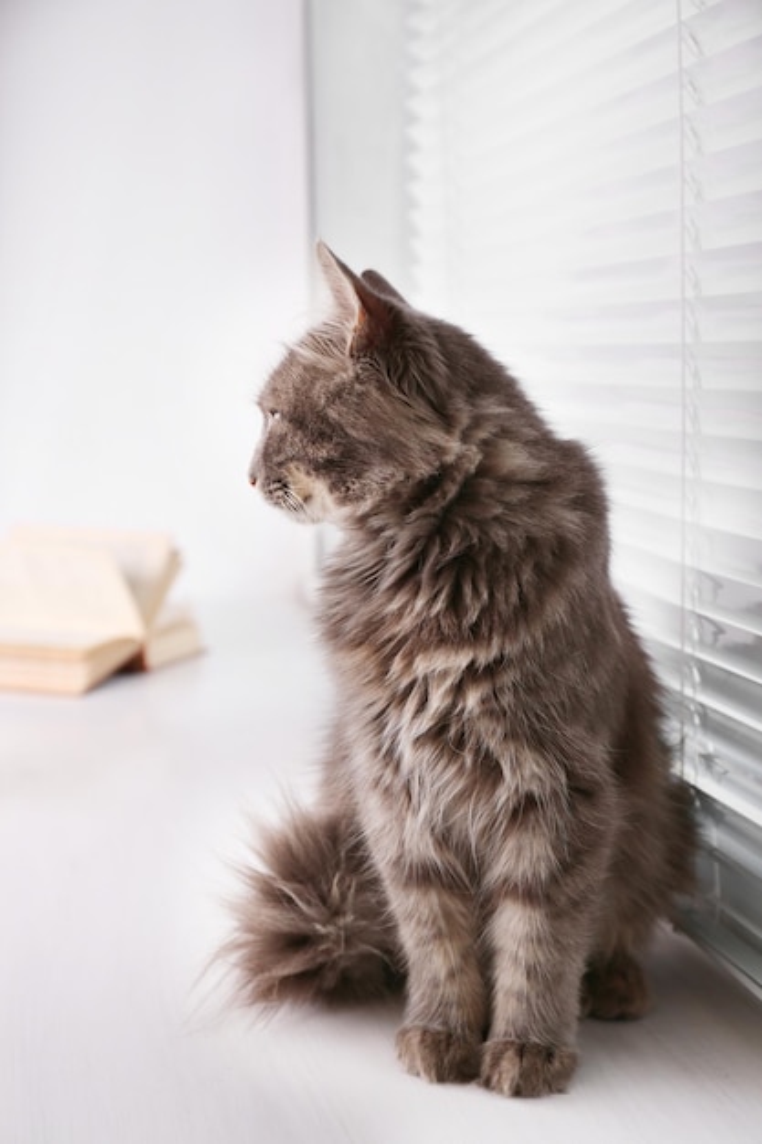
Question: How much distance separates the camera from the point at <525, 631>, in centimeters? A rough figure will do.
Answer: Its depth is about 107 cm.

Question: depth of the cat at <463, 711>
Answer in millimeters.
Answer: Approximately 1082 mm.

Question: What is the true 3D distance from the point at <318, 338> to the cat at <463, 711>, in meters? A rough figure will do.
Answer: About 0.20 m.

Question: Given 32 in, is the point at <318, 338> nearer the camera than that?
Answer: nope

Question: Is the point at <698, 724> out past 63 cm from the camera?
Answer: yep

